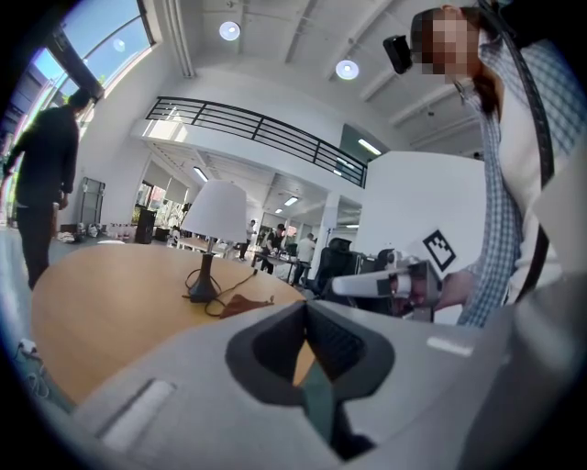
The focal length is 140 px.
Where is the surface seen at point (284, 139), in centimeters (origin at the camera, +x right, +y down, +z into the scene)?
(-30.9, -212.1, 276.8)

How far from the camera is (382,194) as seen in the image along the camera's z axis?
8.334 ft

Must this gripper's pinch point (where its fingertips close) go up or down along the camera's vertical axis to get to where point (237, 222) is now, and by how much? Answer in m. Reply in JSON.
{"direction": "up", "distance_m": 0.085}

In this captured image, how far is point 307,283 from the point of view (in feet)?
6.210

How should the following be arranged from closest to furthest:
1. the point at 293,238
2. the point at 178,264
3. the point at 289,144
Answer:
1. the point at 178,264
2. the point at 289,144
3. the point at 293,238

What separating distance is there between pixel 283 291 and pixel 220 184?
19.86 inches

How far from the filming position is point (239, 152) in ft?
7.810

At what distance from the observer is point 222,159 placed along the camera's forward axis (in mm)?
2850

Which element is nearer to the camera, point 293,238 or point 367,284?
point 367,284

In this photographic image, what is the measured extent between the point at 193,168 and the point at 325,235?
4.086 m

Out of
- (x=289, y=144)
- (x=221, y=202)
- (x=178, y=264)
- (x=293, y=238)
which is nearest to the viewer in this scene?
(x=221, y=202)

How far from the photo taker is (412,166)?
190.3 cm

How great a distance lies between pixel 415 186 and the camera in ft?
5.897

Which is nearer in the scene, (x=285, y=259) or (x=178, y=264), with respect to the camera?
(x=178, y=264)

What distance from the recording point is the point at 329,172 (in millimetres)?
2942

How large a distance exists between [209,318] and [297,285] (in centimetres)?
278.0

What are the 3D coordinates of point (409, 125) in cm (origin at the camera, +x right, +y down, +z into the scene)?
(362.5, -353.8, 304.6)

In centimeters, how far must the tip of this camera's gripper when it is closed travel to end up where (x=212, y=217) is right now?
34.1

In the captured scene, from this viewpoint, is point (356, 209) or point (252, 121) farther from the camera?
point (356, 209)

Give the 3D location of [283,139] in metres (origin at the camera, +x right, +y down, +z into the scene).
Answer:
(-0.329, -2.121, 2.766)

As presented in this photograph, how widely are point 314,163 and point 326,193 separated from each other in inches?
28.97

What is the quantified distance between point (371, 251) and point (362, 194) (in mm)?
1529

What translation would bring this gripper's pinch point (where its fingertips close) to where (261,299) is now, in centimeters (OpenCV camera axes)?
(-14.0, 18.6, 35.0)

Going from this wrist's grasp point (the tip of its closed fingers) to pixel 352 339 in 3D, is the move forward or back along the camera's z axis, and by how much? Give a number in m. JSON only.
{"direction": "back", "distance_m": 0.053}

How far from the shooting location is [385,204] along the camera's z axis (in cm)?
241.0

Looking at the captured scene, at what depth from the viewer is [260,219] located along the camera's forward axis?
17.111 ft

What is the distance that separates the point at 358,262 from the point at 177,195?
19.436 feet
